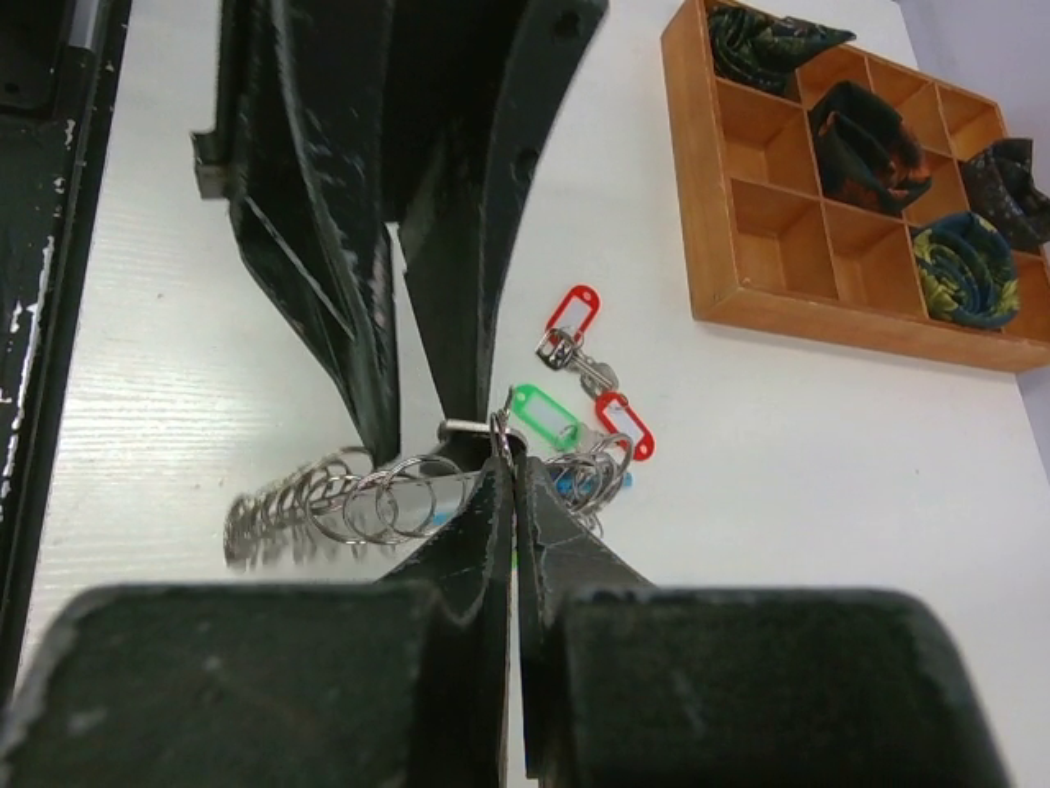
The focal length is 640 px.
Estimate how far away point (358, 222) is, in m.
0.141
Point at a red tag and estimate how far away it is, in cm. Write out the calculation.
Pixel: (614, 411)
Edges: (602, 395), (648, 456)
Apparent span = √((648 - 602)² + (456 - 395)²) = 76 px
Actual span ≈ 4.7 cm
Distance from the camera = focal length · actual span / apparent span = 640 · 4.7 / 76 = 39.6 cm
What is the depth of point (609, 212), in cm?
44.2
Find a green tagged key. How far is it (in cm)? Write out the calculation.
Pixel: (537, 409)
Edges: (513, 390), (577, 442)
Apparent span = √((577 - 513)² + (442 - 390)²) = 82 px
Actual span ≈ 4.8 cm
Distance from the camera = focal length · actual span / apparent span = 640 · 4.8 / 82 = 37.5 cm
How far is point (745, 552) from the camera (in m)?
0.398
